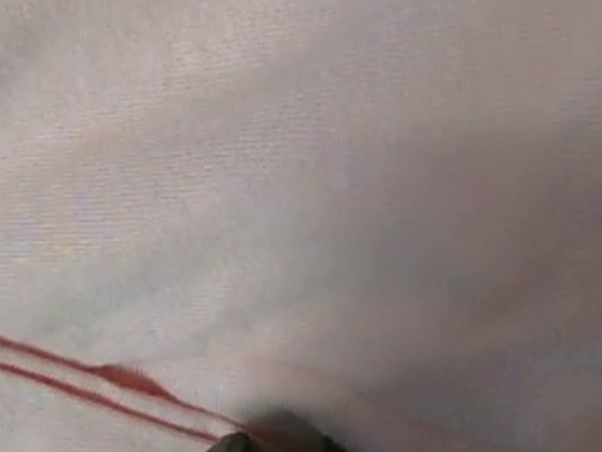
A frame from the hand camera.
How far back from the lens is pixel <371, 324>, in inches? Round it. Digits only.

5

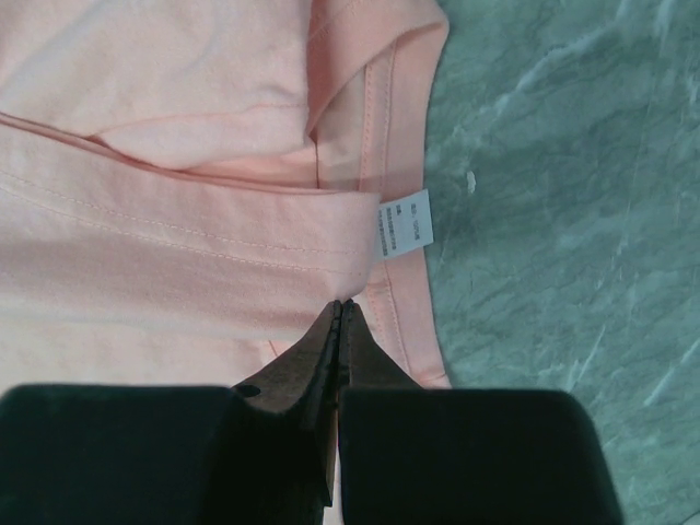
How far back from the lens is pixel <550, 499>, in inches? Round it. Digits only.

1

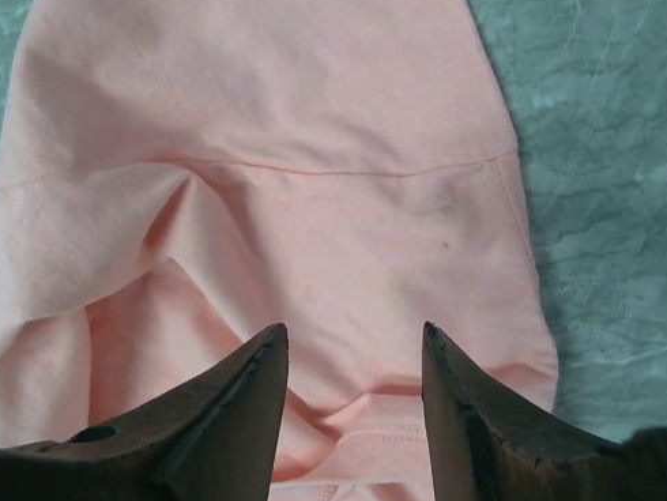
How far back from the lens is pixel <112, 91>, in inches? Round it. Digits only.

8

